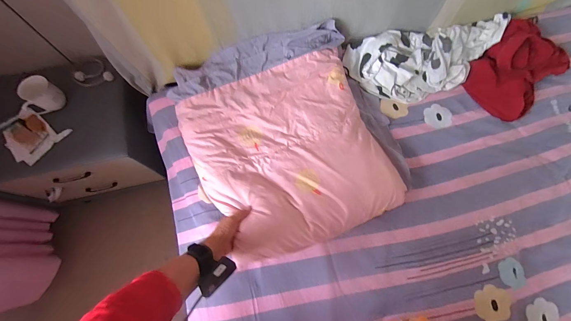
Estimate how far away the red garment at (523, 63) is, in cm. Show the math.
Opposite edges: (549, 39), (483, 109)
Real size ≈ 29.2 cm
Size in pixels = √((549 - 483)² + (109 - 39)²) = 96 px
Focal length ≈ 250 px
Distance from the camera = focal length × real size / size in pixels = 250 × 29.2 / 96 = 76.0 cm
